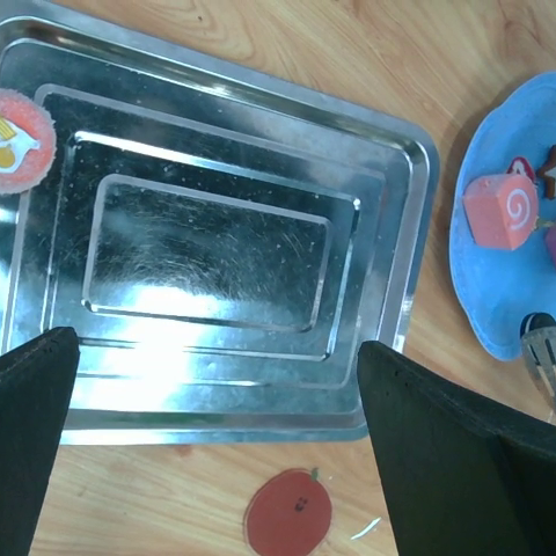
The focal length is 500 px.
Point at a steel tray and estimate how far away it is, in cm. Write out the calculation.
Pixel: (211, 240)
Edge pixels: (130, 442), (210, 57)
Apparent size = sqrt((210 - 130)**2 + (442 - 57)**2) = 393 px
Real size ~ 26.0 cm
Distance = focal length * real size / apparent size = 500 * 26.0 / 393 = 33.1 cm
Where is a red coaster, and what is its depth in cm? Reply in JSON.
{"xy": [290, 509], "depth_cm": 41.0}
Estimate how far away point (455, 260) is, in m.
0.420
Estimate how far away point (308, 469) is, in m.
0.412
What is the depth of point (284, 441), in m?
0.389
